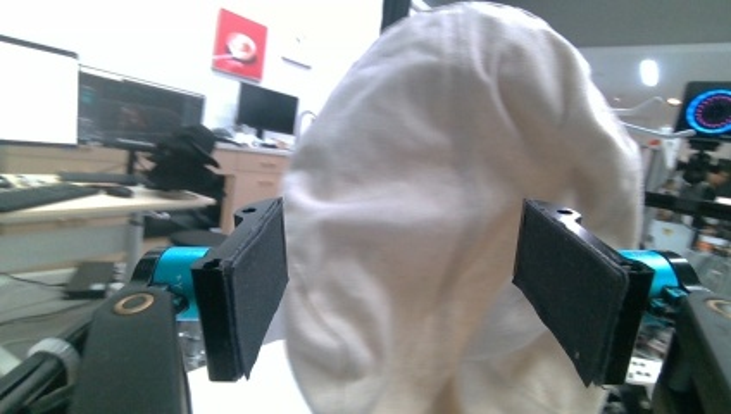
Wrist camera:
Prompt: Give the depth of the spot at x=609, y=35 relative to the camera. Measure in metres.
Response: 4.81

Prompt: For this image, determine the depth of the spot at x=88, y=238. Measure in metres.
Response: 1.72

Prompt: What is the Euclidean distance between the spot at x=111, y=280 and the spot at x=314, y=90? Measure in metres.
Response: 2.76

Prompt: When you look at this photo, can you tell me which of the two, the spot at x=180, y=195 or the spot at x=662, y=56, is positioned farther away from the camera that took it?
Response: spot at x=662, y=56

Prompt: Please compare the spot at x=111, y=280 and the spot at x=281, y=75 and say which is nearer to the camera.
Response: spot at x=111, y=280

Prompt: How much distance separates the camera from the spot at x=314, y=90? Measure in metres.
Response: 4.11

Prompt: How far is it from the spot at x=609, y=35 over to the spot at x=180, y=195? Measure in metres.
Response: 5.52

Prompt: Please determine how far apart the spot at x=88, y=238 and the spot at x=281, y=75 are. Measure in metres.
Response: 2.58

